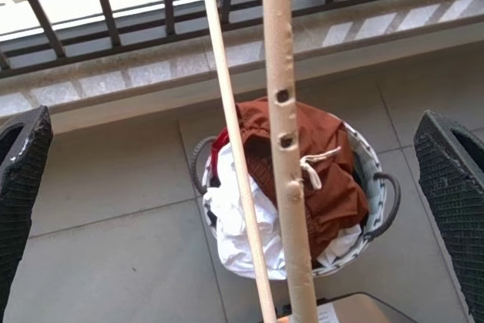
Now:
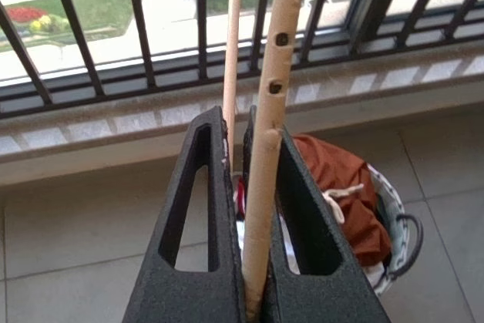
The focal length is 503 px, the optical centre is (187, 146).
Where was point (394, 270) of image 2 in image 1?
[371, 230]
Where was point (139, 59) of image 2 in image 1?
[99, 16]
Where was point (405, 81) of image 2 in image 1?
[381, 29]
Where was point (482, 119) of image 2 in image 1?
[460, 63]
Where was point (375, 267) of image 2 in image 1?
[353, 229]
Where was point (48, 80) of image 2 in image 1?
[2, 43]
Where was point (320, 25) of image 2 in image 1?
out of view
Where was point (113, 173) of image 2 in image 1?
[82, 134]
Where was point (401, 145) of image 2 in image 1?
[378, 93]
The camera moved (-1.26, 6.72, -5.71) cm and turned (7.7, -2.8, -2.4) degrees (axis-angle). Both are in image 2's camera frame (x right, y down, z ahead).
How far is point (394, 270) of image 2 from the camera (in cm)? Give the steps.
In image 1: (371, 230)
Lens distortion: small
Corrected for the turn = (371, 230) rotated by (-7.7, 2.8, 2.4) degrees = (401, 313)
Parallax in y = 313 - 270 = 43 px
Pixels from centre = 313 - 146 = 167 px
Depth = (focal length * move down - pixels from centre * move ahead) / parallax = (503 * 6.72 - 167 * (-5.71)) / 43 = (3380.16 - (-953.57)) / 43 = 4333.73 / 43 = 100.8 cm
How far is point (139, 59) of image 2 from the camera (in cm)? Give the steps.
In image 1: (99, 16)
Lens distortion: small
Corrected for the turn = (99, 16) rotated by (-7.7, 2.8, 2.4) degrees = (130, 84)
Parallax in y = 84 - 59 = 25 px
Pixels from centre = 84 - 146 = -62 px
Depth = (focal length * move down - pixels from centre * move ahead) / parallax = (503 * 6.72 - (-62) * (-5.71)) / 25 = (3380.16 - 354.02) / 25 = 3026.14 / 25 = 121.0 cm
